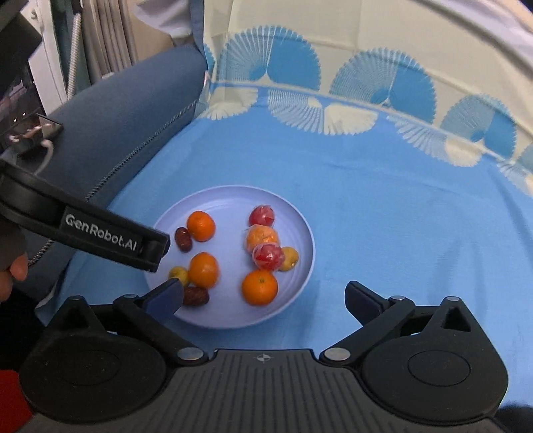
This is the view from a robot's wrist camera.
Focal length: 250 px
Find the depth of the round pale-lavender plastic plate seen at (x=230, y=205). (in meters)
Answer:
0.338 meters.
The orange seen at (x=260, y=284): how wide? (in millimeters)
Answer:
37 millimeters.
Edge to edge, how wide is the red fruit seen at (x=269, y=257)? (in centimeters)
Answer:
3.3 centimeters.
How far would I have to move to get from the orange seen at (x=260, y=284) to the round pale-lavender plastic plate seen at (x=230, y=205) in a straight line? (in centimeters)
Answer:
13.7 centimeters.
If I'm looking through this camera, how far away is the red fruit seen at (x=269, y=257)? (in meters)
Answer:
0.247 meters.
